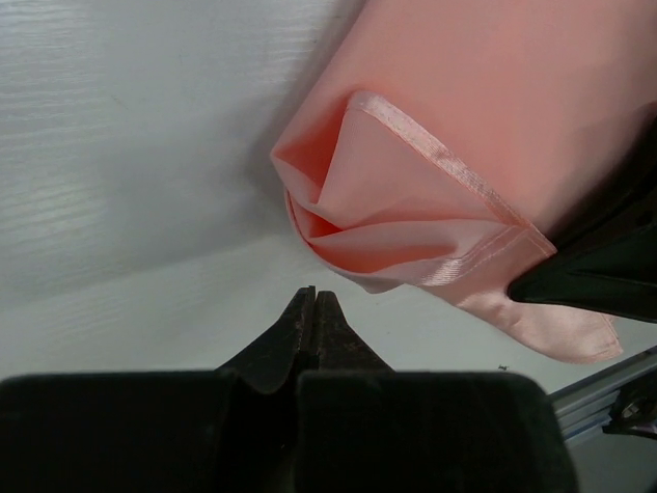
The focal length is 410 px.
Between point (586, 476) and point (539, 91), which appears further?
point (586, 476)

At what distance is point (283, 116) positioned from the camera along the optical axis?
0.490 feet

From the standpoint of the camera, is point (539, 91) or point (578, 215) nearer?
point (539, 91)

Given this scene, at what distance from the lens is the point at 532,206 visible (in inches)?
8.60

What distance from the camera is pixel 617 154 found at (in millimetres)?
217

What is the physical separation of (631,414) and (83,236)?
554 millimetres

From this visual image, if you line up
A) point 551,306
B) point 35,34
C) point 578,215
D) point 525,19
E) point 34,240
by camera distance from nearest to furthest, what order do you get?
1. point 35,34
2. point 34,240
3. point 525,19
4. point 578,215
5. point 551,306

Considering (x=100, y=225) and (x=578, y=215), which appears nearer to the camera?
(x=100, y=225)

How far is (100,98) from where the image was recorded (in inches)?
4.94

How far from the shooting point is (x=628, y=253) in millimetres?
208

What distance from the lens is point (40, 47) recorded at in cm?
11.4

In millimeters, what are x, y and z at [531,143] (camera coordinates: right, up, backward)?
(100, 50, -197)

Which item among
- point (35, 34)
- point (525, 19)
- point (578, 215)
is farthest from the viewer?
point (578, 215)

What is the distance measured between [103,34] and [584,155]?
223mm

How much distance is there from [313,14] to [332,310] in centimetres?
9.8

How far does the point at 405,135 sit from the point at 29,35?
118mm

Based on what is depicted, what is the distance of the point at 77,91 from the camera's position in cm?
12.2

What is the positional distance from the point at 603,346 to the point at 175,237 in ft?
0.922

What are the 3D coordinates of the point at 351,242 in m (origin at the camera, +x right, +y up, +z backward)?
(0.009, 0.002, -0.154)

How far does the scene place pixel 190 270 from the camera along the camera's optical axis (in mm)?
167

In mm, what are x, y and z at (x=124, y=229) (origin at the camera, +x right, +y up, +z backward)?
(-75, 6, -148)

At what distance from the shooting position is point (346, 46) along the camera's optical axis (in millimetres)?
143

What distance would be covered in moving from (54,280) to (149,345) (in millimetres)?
48
